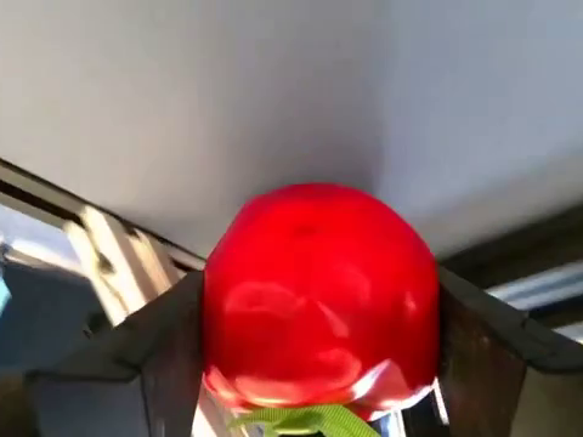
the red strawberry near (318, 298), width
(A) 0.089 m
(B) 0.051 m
B
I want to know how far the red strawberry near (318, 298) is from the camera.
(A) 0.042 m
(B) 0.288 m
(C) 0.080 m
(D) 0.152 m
C
